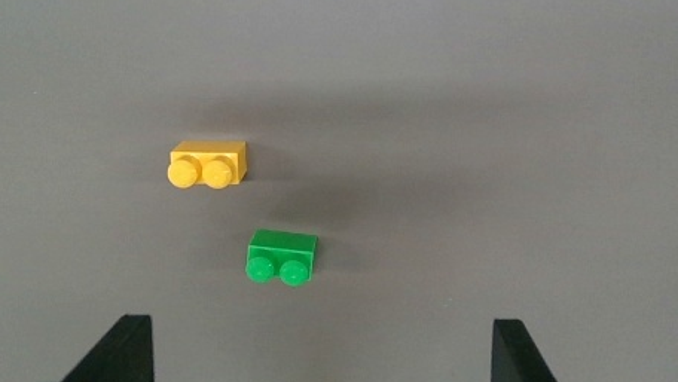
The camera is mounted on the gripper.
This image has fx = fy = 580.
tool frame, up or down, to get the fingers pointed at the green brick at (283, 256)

down

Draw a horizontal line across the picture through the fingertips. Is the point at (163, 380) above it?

no

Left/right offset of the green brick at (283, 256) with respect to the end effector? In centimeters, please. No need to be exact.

6 centimeters to the left

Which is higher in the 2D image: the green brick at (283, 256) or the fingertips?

the green brick at (283, 256)

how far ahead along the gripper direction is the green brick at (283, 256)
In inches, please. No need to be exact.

15 inches

